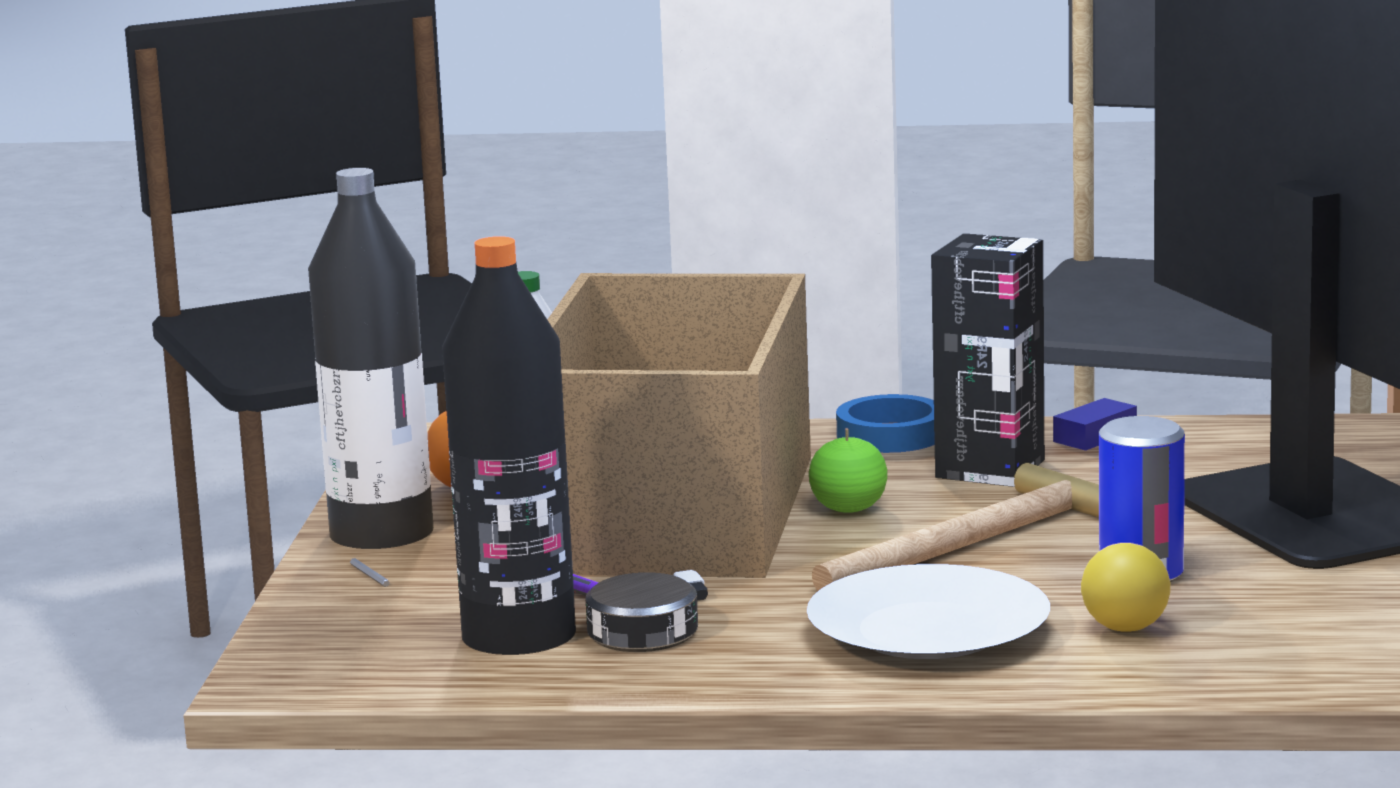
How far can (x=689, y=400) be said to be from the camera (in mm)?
2437

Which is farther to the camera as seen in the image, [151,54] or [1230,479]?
[151,54]

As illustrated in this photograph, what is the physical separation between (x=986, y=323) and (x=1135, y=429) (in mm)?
253

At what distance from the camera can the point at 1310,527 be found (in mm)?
2505

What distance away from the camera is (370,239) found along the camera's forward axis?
251.3 centimetres

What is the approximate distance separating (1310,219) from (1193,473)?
0.310 metres

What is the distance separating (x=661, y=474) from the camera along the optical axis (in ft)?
8.070

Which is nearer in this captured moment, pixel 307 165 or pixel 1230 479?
pixel 1230 479

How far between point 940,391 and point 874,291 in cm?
154.3

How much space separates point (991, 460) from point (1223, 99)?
1.193 feet

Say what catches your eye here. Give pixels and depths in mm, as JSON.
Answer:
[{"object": "can", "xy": [641, 612], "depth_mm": 2322}, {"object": "hammer", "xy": [972, 526], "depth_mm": 2511}]

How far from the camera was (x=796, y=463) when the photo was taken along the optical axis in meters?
2.657

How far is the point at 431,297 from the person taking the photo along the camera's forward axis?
164.27 inches

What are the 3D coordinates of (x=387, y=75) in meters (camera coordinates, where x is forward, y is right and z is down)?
(4.179, -0.422, -0.430)

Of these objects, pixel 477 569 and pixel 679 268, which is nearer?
pixel 477 569

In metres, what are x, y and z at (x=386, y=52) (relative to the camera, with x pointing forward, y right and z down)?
(4.170, -0.422, -0.460)

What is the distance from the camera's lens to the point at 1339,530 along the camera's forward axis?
249.5 centimetres

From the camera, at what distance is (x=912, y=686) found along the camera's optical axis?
2.249 m
